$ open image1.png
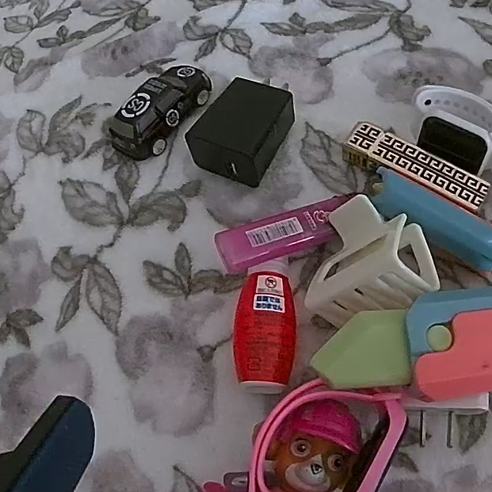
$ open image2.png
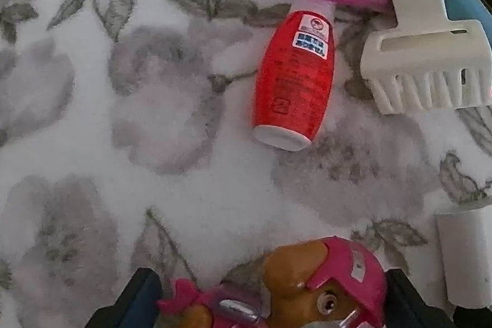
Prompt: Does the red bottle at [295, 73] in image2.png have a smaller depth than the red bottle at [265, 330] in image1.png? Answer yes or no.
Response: Yes.

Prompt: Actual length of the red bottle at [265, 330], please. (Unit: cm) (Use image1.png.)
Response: 5.4 centimeters.

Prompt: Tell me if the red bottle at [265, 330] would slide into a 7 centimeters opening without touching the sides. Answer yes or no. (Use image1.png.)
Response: Yes.

